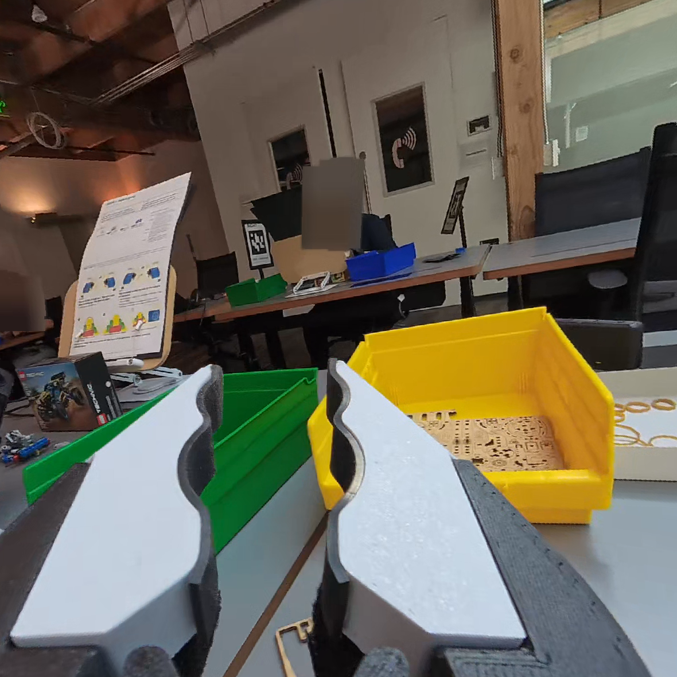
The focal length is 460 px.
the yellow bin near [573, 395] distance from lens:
0.41 m
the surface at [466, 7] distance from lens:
4.39 m
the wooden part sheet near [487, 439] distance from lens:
0.49 m
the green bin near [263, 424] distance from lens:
0.46 m
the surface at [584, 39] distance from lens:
3.87 m
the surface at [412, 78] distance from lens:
4.62 m
